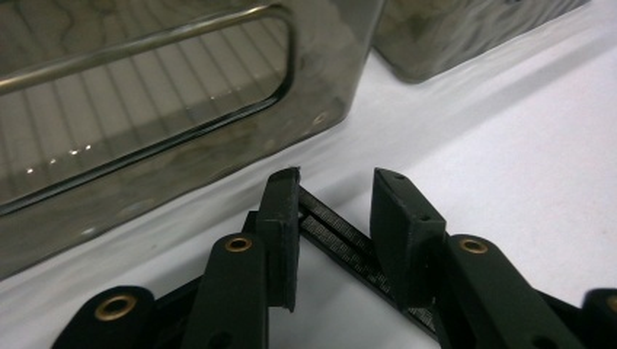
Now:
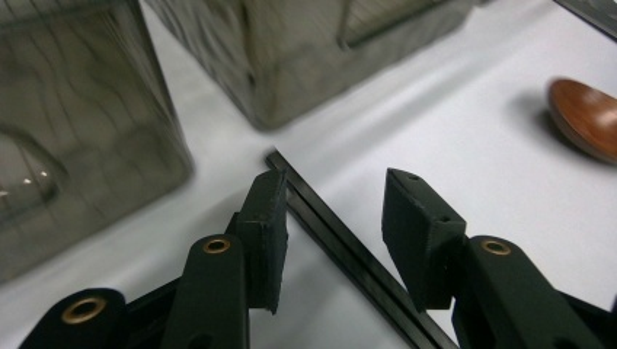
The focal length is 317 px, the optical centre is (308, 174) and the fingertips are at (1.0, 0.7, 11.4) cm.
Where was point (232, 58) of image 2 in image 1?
[400, 3]
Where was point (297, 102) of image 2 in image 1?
[446, 55]
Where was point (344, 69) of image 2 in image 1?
[495, 25]
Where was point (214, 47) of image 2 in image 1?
out of view
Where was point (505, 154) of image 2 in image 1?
out of view
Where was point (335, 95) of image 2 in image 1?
[473, 57]
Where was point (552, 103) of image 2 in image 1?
out of view
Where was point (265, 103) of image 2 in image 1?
[420, 51]
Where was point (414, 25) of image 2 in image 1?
out of view
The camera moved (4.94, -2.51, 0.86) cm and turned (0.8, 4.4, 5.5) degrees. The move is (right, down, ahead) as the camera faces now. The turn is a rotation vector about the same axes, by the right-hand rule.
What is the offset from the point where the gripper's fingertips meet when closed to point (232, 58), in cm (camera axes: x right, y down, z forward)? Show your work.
In image 1: (400, 3)
Lens distortion: small
Corrected for the turn = (400, 3) rotated by (-0.8, -4.4, -5.5) degrees = (358, 5)
Shift in x = 358 − 232 = 126 px
Pixels from centre = 358 − 308 = 50 px
Depth = (focal length × move right − pixels from centre × move ahead) ÷ shift = (317 × 4.94 − 50 × 0.86) ÷ 126 = (1565.98 − 43) ÷ 126 = 1522.98 ÷ 126 = 12.1 cm
Right of the camera = (x − centre x) × depth ÷ focal length = (232 − 308) × 12.1 ÷ 317 = -2.9 cm
Down from the camera = (y − centre y) × depth ÷ focal length = (58 − 174) × 12.1 ÷ 317 = -4.4 cm
Offset = (right, down, depth) − fingertips = (-2.9, -4.4, 12.1) − (1.0, 0.7, 11.4) = (-3.9, -5.1, 0.7) cm
Between the fingers? no
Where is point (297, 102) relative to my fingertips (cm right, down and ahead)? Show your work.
In image 1: (446, 55)
Lens distortion: small
Corrected for the turn = (446, 55) rotated by (-0.8, -4.4, -5.5) degrees = (406, 52)
Shift in x = 406 − 297 = 109 px
Pixels from centre = 406 − 308 = 98 px
Depth = (focal length × move right − pixels from centre × move ahead) ÷ shift = (317 × 4.94 − 98 × 0.86) ÷ 109 = (1565.98 − 84.28) ÷ 109 = 1481.7 ÷ 109 = 13.6 cm
Right of the camera = (x − centre x) × depth ÷ focal length = (297 − 308) × 13.6 ÷ 317 = -0.5 cm
Down from the camera = (y − centre y) × depth ÷ focal length = (102 − 174) × 13.6 ÷ 317 = -3.1 cm
Offset = (right, down, depth) − fingertips = (-0.5, -3.1, 13.6) − (1.0, 0.7, 11.4) = (-1.5, -3.8, 2.2) cm
Between the fingers? no
